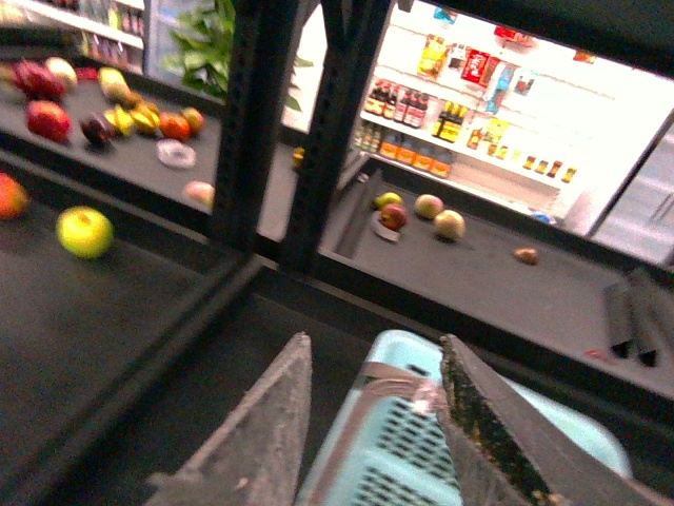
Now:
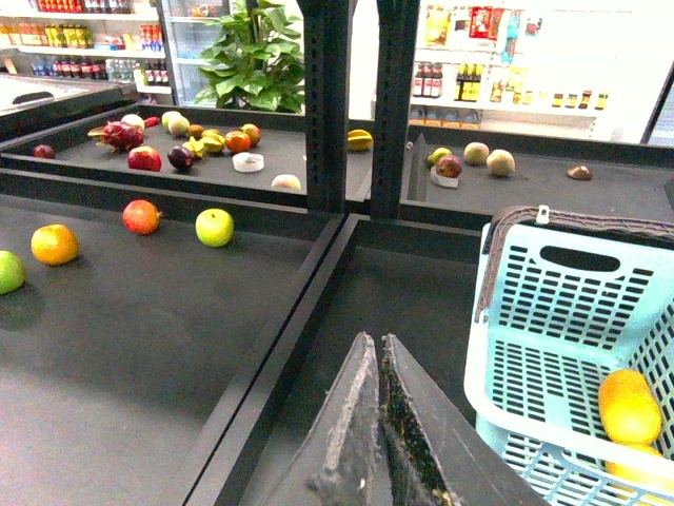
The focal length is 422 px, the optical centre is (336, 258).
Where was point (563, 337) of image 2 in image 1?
[447, 482]
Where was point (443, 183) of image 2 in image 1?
[383, 234]
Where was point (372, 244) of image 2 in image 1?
[275, 296]
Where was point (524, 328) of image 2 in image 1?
[406, 459]
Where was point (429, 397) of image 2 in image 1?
on the gripper
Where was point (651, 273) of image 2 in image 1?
hidden
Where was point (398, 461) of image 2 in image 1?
on the gripper
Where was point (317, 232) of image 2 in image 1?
[211, 266]
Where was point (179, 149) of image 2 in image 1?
[96, 118]
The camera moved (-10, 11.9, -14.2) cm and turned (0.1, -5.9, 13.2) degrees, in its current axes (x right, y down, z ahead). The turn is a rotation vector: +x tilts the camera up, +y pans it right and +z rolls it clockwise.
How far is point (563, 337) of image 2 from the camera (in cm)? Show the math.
Same point in image 1: (447, 482)
Lens distortion: small
Corrected for the turn = (447, 482) rotated by (-0.1, 5.9, -13.2) degrees = (546, 454)
Shift in y = 454 - 337 = 117 px
Pixels from centre = 454 - 258 = 196 px
Depth = (focal length * move down - pixels from centre * move ahead) / shift = (422 * 11.9 - 196 * (-14.2)) / 117 = (5021.8 - (-2783.2)) / 117 = 7805 / 117 = 66.7 cm
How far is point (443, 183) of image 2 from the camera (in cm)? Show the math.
Same point in image 1: (383, 234)
Lens distortion: small
Corrected for the turn = (383, 234) rotated by (-0.1, 5.9, -13.2) degrees = (420, 219)
Shift in y = 219 - 183 = 36 px
Pixels from centre = 219 - 258 = -39 px
Depth = (focal length * move down - pixels from centre * move ahead) / shift = (422 * 11.9 - (-39) * (-14.2)) / 36 = (5021.8 - 553.8) / 36 = 4468 / 36 = 124.1 cm
